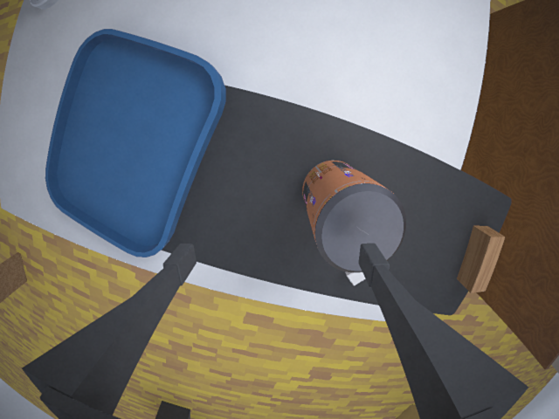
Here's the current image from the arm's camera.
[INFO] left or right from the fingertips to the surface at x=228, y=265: left
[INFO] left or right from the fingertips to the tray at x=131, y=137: left
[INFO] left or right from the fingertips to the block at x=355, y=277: right
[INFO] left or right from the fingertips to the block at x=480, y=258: right
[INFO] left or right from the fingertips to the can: right
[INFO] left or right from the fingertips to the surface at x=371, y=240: right
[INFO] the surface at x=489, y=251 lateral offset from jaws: right: 27.2 cm
